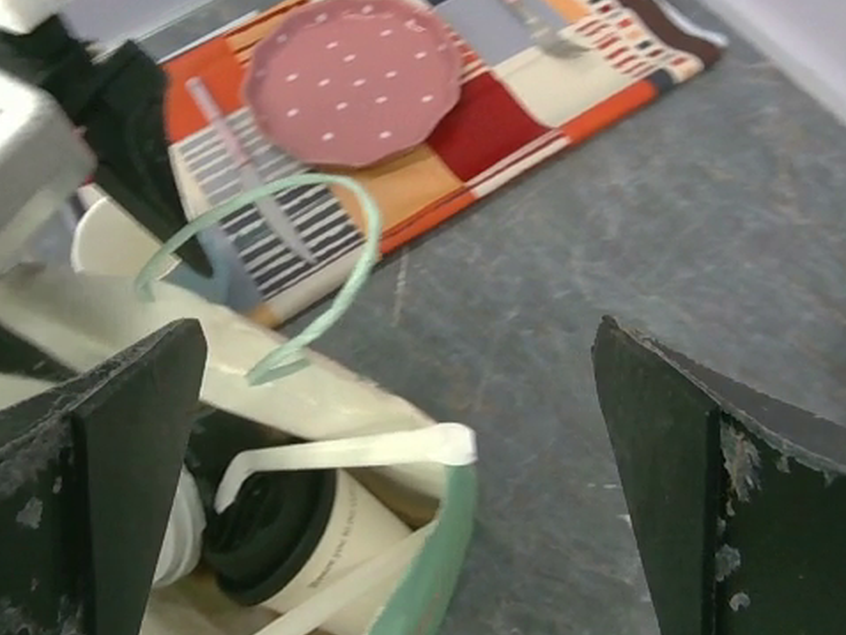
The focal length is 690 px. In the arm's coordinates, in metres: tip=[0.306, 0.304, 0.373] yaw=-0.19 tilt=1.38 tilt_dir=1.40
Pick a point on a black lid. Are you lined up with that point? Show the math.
Black lid: at (262, 540)
Going straight down, the gripper lands at: (419, 439)
Offset right in the image: about -0.083 m
Offset up in the image: about -0.017 m
Image right, in the arm's axes = (cos(yaw), sin(yaw)) = (cos(-0.19), sin(-0.19)) = (0.982, -0.189)
Image up, in the arm's axes = (-sin(yaw), cos(yaw)) = (0.189, 0.982)
Move = offset right * image right + offset up * image up = -0.083 * (0.982, -0.189) + (-0.017) * (0.189, 0.982) = (-0.085, -0.001) m
New position = tip + move = (0.306, 0.304) + (-0.085, -0.001) = (0.221, 0.303) m
Distance to move = sqrt((-0.085)^2 + (-0.001)^2) = 0.085 m
Lined up (within 0.02 m)? 0.085 >= 0.02, so no
